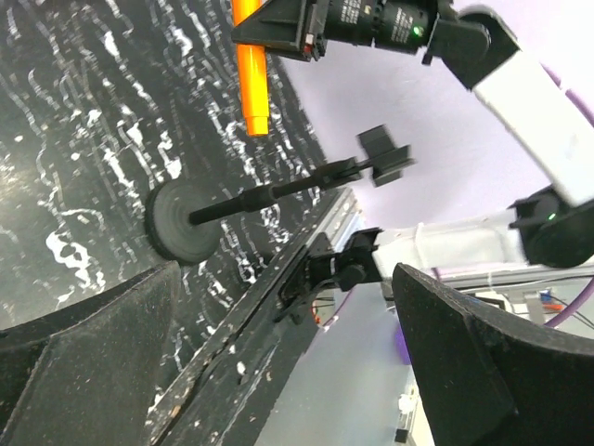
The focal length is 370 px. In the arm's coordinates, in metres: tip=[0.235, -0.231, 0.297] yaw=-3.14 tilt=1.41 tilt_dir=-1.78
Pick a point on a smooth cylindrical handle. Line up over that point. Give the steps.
Smooth cylindrical handle: at (251, 55)
Spot straight below the gripper: (20, 329)
Error right in the image ≈ 0.086 m
Error up in the image ≈ 0.292 m
Image right, in the arm's axes = (cos(yaw), sin(yaw)) = (cos(-3.14), sin(-3.14)) = (-1.000, -0.002)
Image up, in the arm's axes = (-sin(yaw), cos(yaw)) = (0.002, -1.000)
Move = error right × image right + error up × image up = 0.086 × (-1.000, -0.002) + 0.292 × (0.002, -1.000) = (-0.085, -0.292) m
Goal = tip + move = (0.235, -0.231) + (-0.085, -0.292) = (0.150, -0.523) m
Distance to move = √((-0.085)² + (-0.292)²) = 0.304 m
Lined up before moving (within 0.02 m)? 0.304 ≥ 0.02, so no
